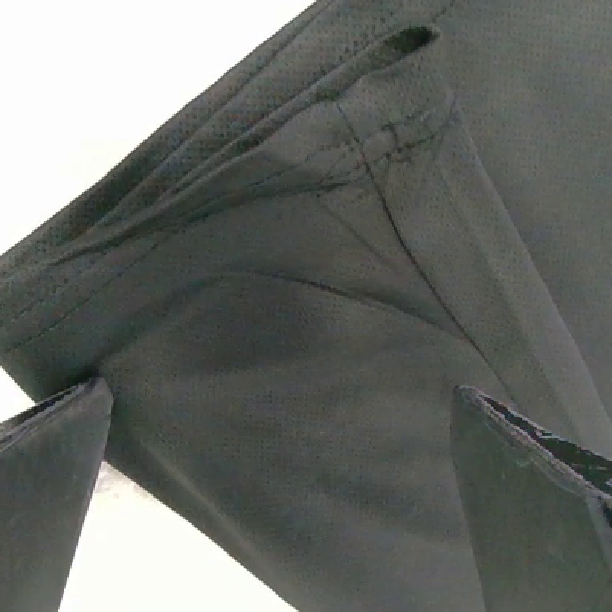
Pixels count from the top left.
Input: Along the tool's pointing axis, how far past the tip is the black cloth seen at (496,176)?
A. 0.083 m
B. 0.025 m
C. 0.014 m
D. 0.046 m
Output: D
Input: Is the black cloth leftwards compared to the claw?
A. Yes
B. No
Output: B
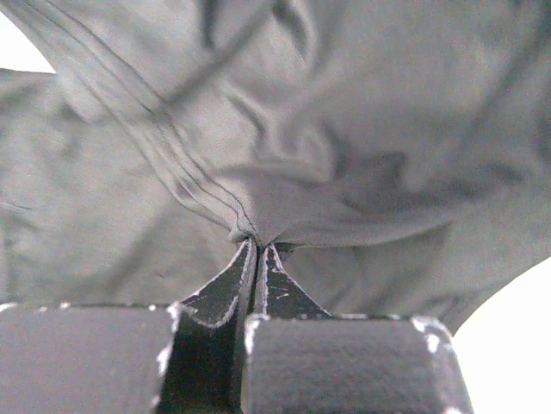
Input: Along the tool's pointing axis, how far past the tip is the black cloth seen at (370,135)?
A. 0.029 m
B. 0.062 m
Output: B
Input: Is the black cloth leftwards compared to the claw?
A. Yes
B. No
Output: B
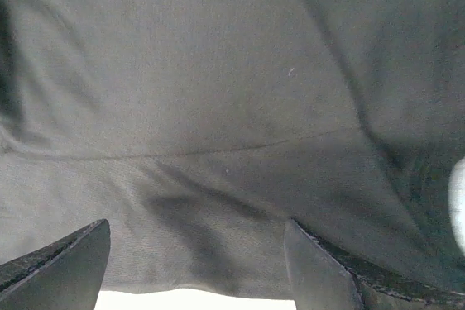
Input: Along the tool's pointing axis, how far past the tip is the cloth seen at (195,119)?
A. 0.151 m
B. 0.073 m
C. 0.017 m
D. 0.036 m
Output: D
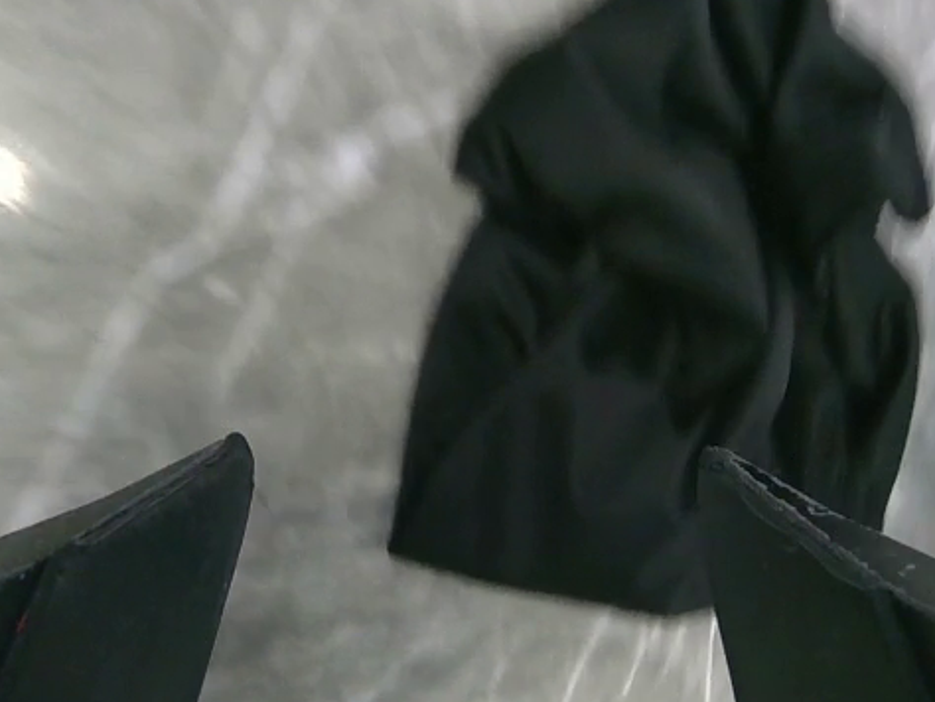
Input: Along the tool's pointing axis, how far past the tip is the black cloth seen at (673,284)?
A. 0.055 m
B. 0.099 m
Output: B
